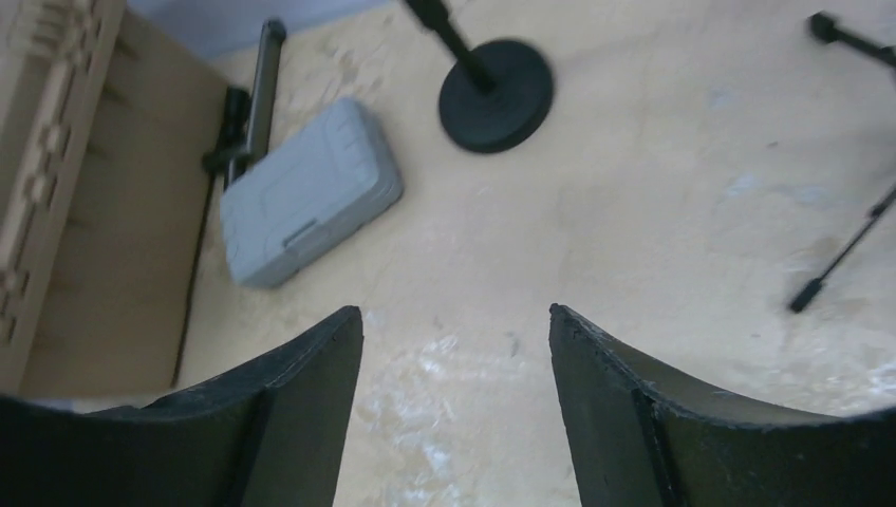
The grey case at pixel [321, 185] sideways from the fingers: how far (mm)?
From here, 122 millimeters to the left.

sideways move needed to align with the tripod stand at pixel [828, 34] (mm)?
That's 247 millimeters to the right.

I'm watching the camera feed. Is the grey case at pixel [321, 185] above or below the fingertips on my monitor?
The grey case at pixel [321, 185] appears above the fingertips in the photo.

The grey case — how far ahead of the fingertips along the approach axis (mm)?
Around 259 millimeters forward.

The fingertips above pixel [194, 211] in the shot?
No.

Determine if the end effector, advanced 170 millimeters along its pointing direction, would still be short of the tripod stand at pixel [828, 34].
Yes.

